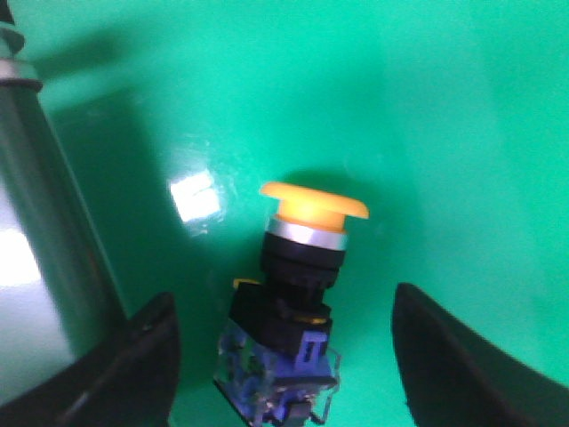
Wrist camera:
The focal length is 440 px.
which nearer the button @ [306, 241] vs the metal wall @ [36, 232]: The metal wall.
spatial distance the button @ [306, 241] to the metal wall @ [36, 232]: 0.072 metres.
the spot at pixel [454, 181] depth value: 0.178 metres.
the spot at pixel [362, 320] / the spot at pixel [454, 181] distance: 0.068 metres.
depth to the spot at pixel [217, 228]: 0.170 metres.
